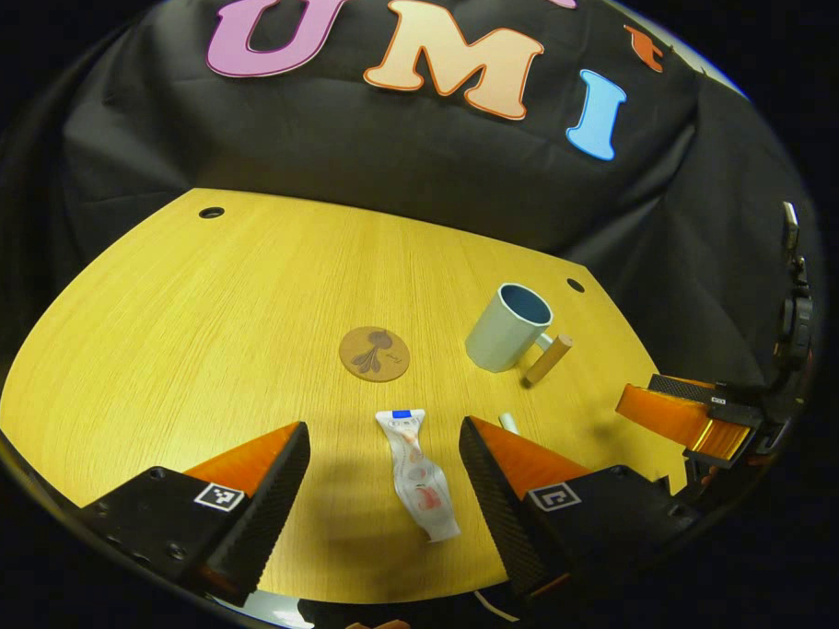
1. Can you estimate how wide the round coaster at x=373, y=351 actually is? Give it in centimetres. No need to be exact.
Close to 8 cm.
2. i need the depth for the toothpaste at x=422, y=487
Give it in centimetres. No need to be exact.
Depth: 22 cm.
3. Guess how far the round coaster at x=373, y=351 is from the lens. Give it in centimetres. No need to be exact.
Close to 35 cm.
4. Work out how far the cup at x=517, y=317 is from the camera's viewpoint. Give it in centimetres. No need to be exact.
Approximately 30 cm.
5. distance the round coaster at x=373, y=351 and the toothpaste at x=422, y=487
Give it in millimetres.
It comes to 187 mm.
